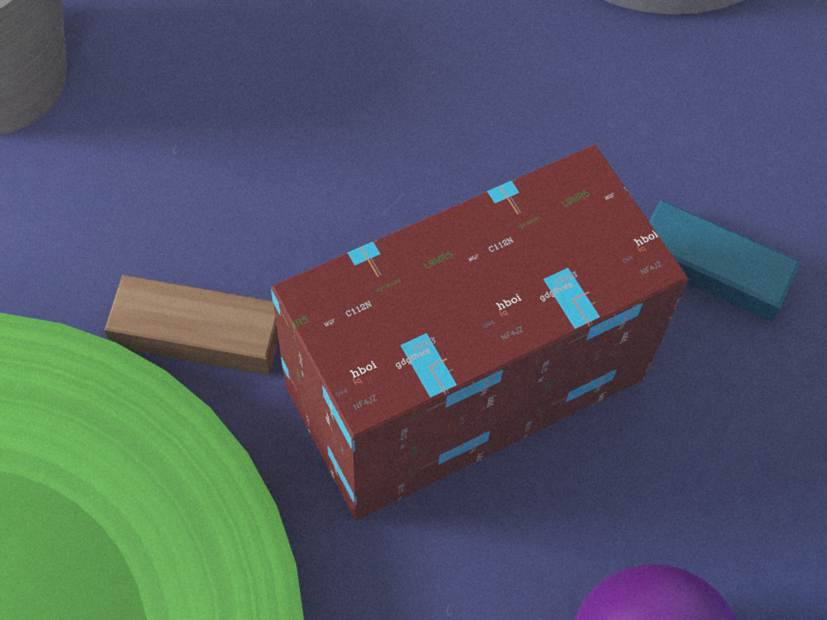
How far is the block at [725, 261] from where the picture was taken?
(A) 96.8 centimeters
(B) 179.9 centimeters
(C) 52.1 centimeters
(D) 28.0 centimeters

C

Please report the distance between the lens and the box at [475, 327].
(A) 23.7 centimeters
(B) 42.8 centimeters

B

Estimate how far from the lens the spot at pixel [648, 213] is.
(A) 7.4 centimeters
(B) 14.4 centimeters
(C) 28.0 centimeters
(D) 54.7 centimeters

D

Estimate the camera's range to the spot at pixel [667, 576].
(A) 256.2 centimeters
(B) 42.8 centimeters
(C) 77.7 centimeters
(D) 141.1 centimeters

B

Camera-to-spot at pixel [328, 515] range?
(A) 16.1 centimeters
(B) 48.5 centimeters
(C) 28.0 centimeters
(D) 9.3 centimeters

B

